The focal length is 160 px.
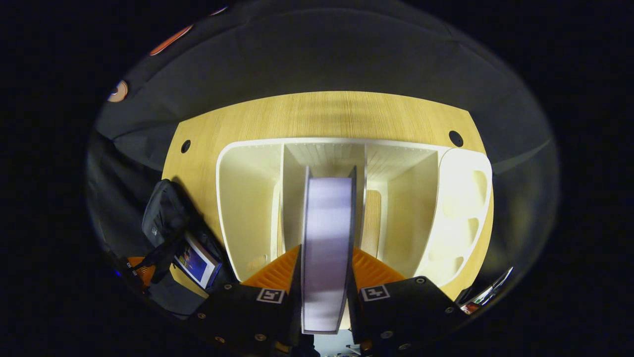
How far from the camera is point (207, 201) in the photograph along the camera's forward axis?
0.352 m

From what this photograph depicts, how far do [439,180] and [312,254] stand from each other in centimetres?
14.3

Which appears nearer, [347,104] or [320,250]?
[320,250]

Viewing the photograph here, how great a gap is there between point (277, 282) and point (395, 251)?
8.38 inches

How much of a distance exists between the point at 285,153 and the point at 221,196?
0.105 m

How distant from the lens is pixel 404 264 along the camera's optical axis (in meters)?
0.169

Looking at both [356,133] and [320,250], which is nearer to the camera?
[320,250]

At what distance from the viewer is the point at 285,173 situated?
0.166 meters

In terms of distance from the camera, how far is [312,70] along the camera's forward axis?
9.93 inches

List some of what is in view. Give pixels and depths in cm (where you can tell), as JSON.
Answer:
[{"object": "bookshelf", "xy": [247, 198], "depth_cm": 23.6}, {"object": "book", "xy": [327, 233]}]

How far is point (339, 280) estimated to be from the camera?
103 mm

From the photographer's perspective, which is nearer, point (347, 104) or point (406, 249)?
point (406, 249)

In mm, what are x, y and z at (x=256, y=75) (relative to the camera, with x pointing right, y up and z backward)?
(-136, 267, -255)

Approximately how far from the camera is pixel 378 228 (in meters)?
0.282

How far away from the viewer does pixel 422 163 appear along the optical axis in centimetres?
15.9

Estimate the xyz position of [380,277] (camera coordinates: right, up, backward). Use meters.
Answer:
(0.041, -0.071, -0.083)

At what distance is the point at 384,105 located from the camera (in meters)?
0.343

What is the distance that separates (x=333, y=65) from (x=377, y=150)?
0.798 feet
